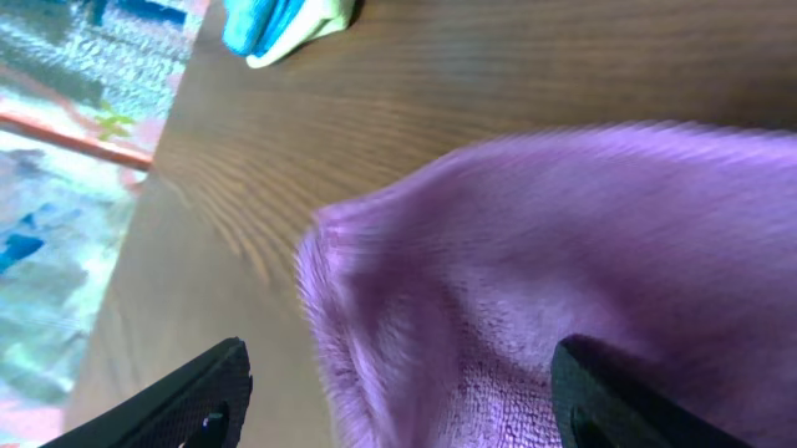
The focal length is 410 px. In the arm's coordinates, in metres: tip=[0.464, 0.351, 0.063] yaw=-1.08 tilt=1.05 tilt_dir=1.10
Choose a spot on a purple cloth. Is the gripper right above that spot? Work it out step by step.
Purple cloth: at (604, 234)
Spot straight below the gripper: (503, 372)
Gap right in the image ≈ 0.037 m
Gap up in the image ≈ 0.036 m
Image right, in the arm's axes = (cos(yaw), sin(yaw)) = (cos(-1.08), sin(-1.08)) = (0.471, -0.882)
Image up, in the arm's axes = (-sin(yaw), cos(yaw)) = (0.882, 0.471)
Move = gap right × image right + gap up × image up = 0.037 × (0.471, -0.882) + 0.036 × (0.882, 0.471) = (0.049, -0.016) m
Target = tip + move = (0.464, 0.351) + (0.049, -0.016) = (0.513, 0.335) m
Length of the move = √(0.049² + (-0.016)²) = 0.052 m
Lined up (within 0.02 m)? 0.052 ≥ 0.02, so no
